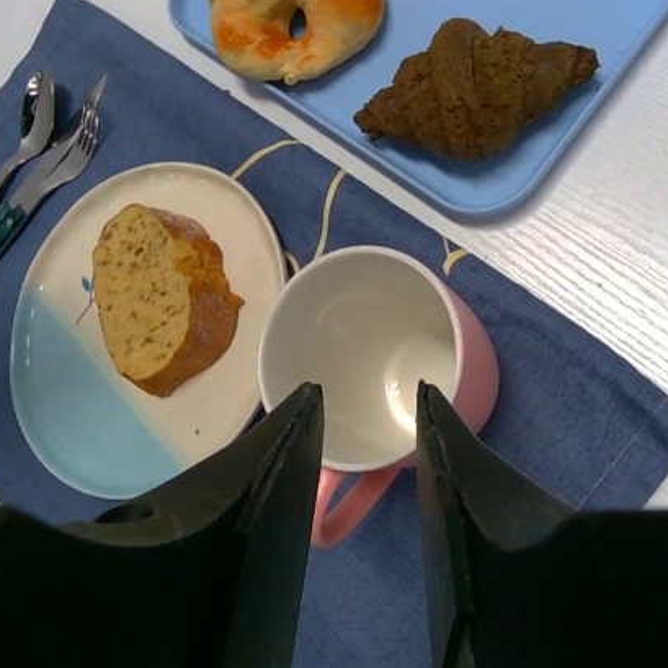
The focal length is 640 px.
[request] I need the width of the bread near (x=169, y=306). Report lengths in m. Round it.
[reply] About 0.08 m.
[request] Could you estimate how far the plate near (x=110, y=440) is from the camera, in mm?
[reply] About 387 mm.
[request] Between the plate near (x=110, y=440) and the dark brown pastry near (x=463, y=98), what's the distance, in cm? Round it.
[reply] About 28 cm.
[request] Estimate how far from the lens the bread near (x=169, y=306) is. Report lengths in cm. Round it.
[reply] About 36 cm.
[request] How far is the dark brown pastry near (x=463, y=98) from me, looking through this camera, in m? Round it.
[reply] About 0.30 m.
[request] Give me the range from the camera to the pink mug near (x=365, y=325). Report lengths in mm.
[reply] About 276 mm.
